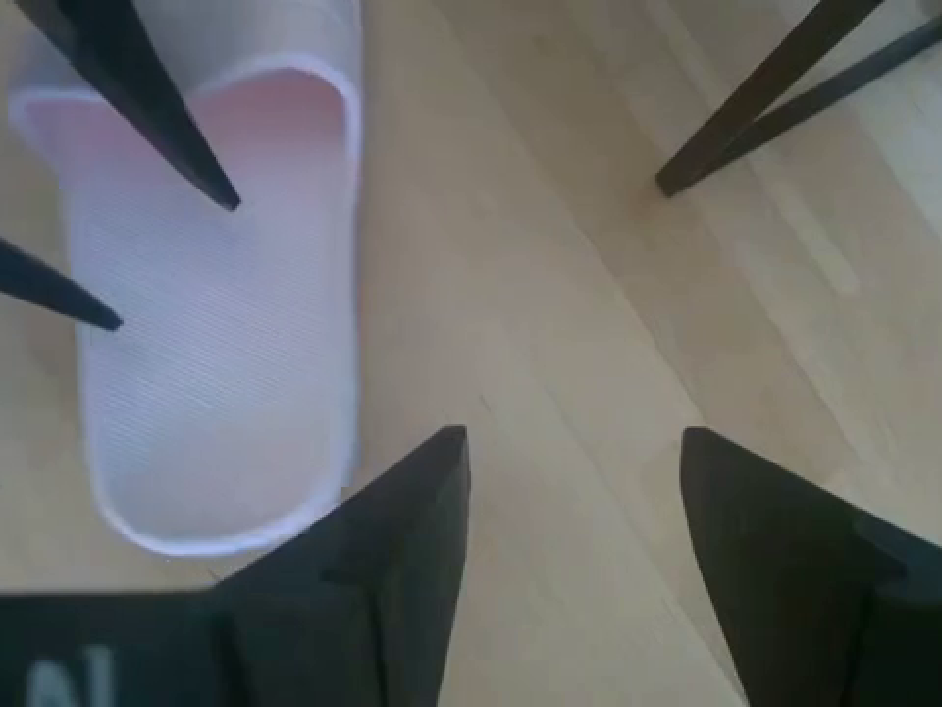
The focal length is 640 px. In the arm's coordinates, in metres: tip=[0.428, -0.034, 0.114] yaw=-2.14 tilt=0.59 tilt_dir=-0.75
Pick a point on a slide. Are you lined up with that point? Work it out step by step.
Slide: pixel (218, 334)
Spot straight below the gripper: (518, 480)
Error right in the picture ≈ -0.101 m
Error up in the picture ≈ 0.046 m
Picture right, in the arm's axes = (cos(yaw), sin(yaw)) = (cos(-2.14), sin(-2.14)) = (-0.539, -0.842)
Picture up, in the arm's axes = (-sin(yaw), cos(yaw)) = (0.842, -0.539)
Move = error right * picture right + error up * picture up = -0.101 * (-0.539, -0.842) + 0.046 * (0.842, -0.539) = (0.093, 0.060) m
Target = tip + move = (0.428, -0.034) + (0.093, 0.060) = (0.521, 0.026) m
Length of the move = sqrt(0.093^2 + 0.060^2) = 0.111 m
Lined up (within 0.02 m)? 0.111 >= 0.02, so no
